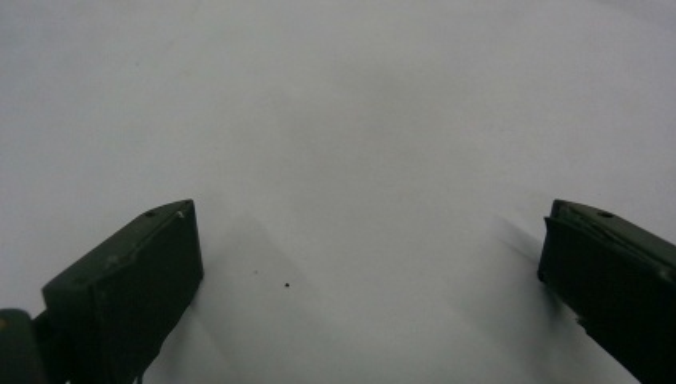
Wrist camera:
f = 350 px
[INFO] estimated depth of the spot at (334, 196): 106 millimeters
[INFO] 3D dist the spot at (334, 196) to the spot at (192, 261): 44 millimeters
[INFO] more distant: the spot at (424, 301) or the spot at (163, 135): the spot at (163, 135)
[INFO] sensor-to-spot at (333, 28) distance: 138 millimeters
